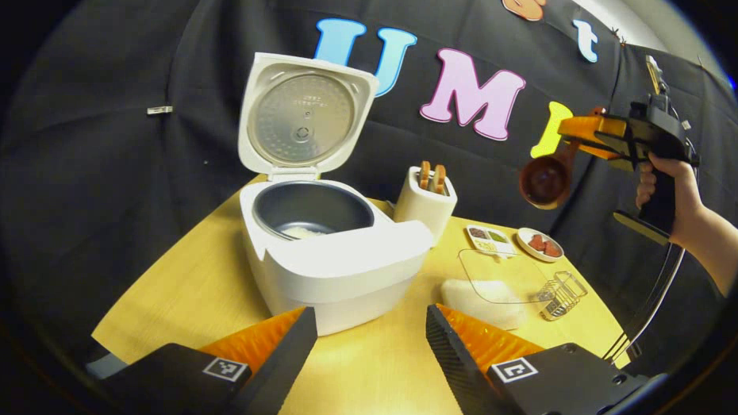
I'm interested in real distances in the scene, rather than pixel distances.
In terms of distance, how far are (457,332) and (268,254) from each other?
0.201 m

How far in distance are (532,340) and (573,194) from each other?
2.445ft

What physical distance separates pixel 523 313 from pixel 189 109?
115.4cm

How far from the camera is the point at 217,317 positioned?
0.313m

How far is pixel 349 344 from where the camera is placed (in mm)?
343

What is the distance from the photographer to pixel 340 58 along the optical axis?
0.670m

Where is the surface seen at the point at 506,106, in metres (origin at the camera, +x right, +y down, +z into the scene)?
(0.478, -0.390, 0.720)

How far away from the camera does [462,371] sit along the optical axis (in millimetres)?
80

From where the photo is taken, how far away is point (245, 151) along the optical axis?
15.59 inches

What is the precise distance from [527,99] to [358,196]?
2.436 feet

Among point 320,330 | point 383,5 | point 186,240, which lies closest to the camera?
point 320,330

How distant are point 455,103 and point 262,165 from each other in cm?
64.4

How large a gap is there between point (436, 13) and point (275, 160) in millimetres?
759

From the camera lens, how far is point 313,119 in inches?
17.03

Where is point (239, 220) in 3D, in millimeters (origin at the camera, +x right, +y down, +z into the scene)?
(-313, 38, 556)

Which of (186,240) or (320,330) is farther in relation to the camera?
(186,240)

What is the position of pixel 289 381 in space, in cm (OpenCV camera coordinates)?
(-3.8, 9.6, 9.1)

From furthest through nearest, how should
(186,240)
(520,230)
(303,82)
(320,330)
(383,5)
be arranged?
(520,230) > (383,5) > (186,240) > (303,82) > (320,330)

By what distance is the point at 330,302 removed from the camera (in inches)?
10.53

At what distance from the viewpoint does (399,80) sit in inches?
27.84

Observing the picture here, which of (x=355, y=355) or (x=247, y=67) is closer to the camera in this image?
(x=355, y=355)

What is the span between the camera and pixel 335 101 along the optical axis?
0.425 metres

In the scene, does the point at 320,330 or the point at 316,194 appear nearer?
the point at 320,330
